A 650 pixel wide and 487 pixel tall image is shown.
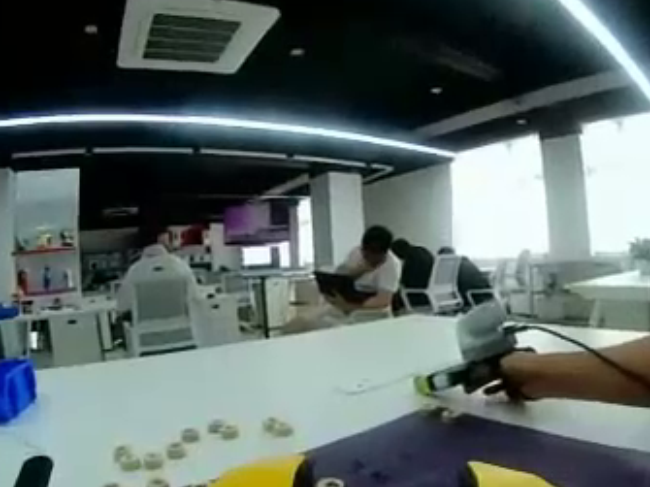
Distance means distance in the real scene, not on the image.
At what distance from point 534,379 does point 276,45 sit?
3.193 meters

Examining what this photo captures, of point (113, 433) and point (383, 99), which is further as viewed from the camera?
point (383, 99)

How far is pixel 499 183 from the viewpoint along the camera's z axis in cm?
537.3

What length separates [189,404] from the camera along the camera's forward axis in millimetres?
643

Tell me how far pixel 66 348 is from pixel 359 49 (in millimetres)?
3291

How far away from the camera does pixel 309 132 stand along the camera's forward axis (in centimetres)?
494.5

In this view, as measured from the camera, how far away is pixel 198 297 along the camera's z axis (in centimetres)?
290.9

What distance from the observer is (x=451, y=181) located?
237.24 inches

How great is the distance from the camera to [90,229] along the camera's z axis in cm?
522.6

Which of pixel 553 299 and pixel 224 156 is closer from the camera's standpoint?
pixel 553 299

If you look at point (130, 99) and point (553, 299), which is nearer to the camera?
point (130, 99)

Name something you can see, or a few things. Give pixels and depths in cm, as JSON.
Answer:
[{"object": "chessboard", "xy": [606, 470], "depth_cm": 29.2}]

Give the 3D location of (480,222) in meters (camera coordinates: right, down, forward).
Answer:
(2.224, -0.332, 5.614)

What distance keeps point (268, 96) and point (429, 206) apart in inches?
129.29

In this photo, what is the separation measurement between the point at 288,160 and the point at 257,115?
5.508 ft

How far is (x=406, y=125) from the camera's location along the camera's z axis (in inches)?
204.04

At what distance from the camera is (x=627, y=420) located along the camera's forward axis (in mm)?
384

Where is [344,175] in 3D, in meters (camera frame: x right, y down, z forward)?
(0.302, -1.097, 6.573)
